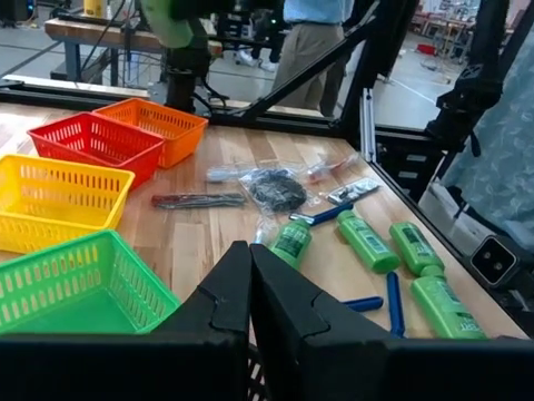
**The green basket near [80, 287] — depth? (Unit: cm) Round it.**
Maybe 32 cm.

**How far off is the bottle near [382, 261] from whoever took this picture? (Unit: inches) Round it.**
About 16 in from the camera.

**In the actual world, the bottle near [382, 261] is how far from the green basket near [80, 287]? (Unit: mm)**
Straight line: 323 mm.

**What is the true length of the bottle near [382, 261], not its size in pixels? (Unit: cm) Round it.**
That's around 9 cm.

